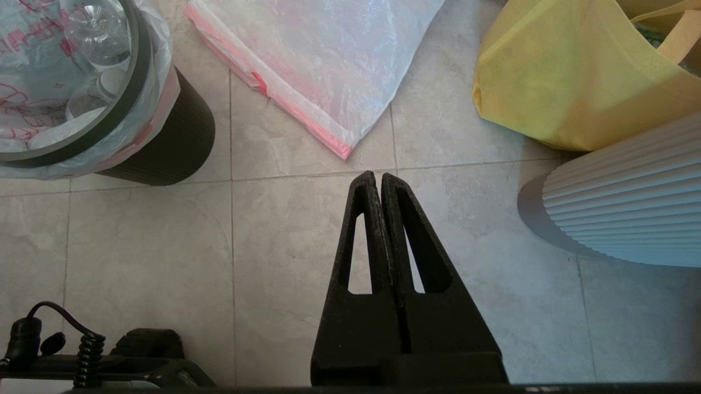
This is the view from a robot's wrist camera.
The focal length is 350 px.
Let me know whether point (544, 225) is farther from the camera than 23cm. Yes.
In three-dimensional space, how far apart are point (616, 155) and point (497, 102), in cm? That's roughly 22.5cm.
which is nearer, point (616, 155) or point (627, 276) Point (616, 155), it seems.
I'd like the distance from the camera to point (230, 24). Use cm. Approximately 63.9cm.
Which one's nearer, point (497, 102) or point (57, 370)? Point (57, 370) is closer.
